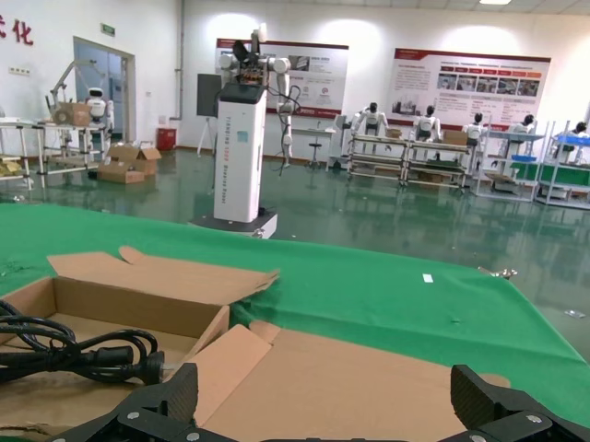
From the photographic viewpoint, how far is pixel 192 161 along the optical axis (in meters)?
6.35

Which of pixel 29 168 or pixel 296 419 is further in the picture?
pixel 29 168

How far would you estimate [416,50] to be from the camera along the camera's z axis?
20.181 feet

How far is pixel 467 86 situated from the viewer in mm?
6140

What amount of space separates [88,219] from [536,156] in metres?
6.69

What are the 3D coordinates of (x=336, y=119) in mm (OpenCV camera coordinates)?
(717, -1869, 6483)

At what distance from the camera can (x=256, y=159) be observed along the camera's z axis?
2.56 m

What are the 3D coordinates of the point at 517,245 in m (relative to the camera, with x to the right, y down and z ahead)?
(2.255, 0.227, 3.661)

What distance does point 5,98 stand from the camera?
14.427 ft

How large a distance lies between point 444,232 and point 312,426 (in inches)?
152.06

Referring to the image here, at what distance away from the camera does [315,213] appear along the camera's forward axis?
411.3cm

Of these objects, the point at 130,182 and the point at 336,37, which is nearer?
the point at 130,182

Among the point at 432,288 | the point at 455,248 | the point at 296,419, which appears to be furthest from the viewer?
the point at 455,248

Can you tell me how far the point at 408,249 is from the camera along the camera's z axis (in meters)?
3.29

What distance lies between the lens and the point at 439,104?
6.29 meters

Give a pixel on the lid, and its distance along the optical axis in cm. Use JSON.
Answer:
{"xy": [350, 388], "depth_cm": 38.0}

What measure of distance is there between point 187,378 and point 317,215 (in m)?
3.88

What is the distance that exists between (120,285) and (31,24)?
5753 millimetres
